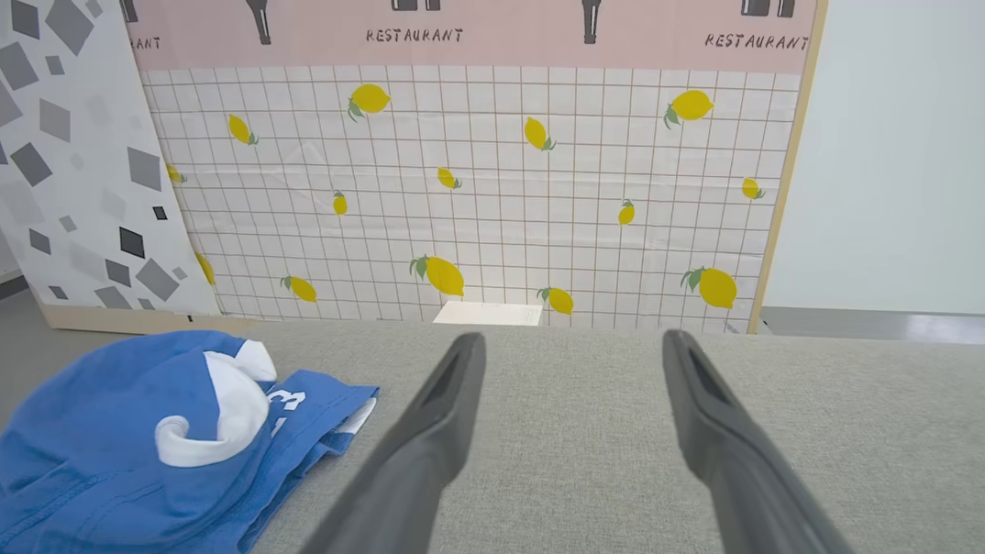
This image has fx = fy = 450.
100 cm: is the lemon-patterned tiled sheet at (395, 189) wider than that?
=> no
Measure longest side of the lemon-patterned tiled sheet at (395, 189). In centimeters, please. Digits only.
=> 124.7
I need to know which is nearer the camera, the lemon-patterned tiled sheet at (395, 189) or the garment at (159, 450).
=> garment
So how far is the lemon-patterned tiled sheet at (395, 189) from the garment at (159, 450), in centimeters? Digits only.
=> 76.3
